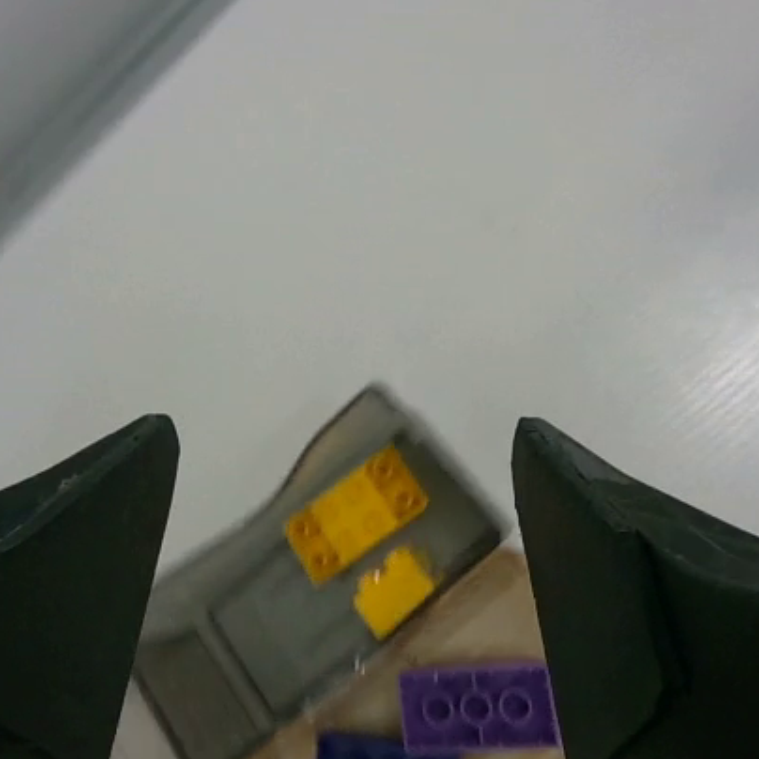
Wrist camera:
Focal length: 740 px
(1) Would a rightward sideways sweep of the gripper, in the camera's view, be the direction that could clip the purple brick at (459, 709)?
Solution: Yes.
(2) If the camera image were accidentally flipped horizontally once, which side of the gripper would the purple brick at (459, 709) be on, left or right?
Solution: Left.
